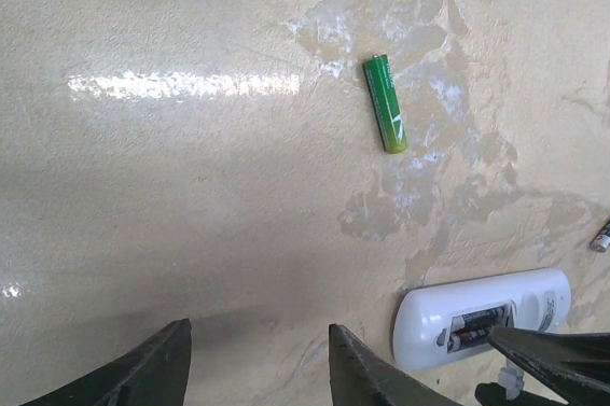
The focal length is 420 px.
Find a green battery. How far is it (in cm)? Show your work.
Position in the image: (376, 69)
Edge pixels: (374, 56), (396, 152)
Apparent span = √((396 − 374)² + (152 − 56)²) = 98 px
True span ≈ 4.2 cm
Depth = focal length × true span / apparent span = 420 × 4.2 / 98 = 18.0 cm
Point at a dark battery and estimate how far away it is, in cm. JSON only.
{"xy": [491, 317], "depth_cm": 23.4}
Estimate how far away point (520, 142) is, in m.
0.243
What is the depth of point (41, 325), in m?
0.153
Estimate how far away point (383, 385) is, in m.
0.089
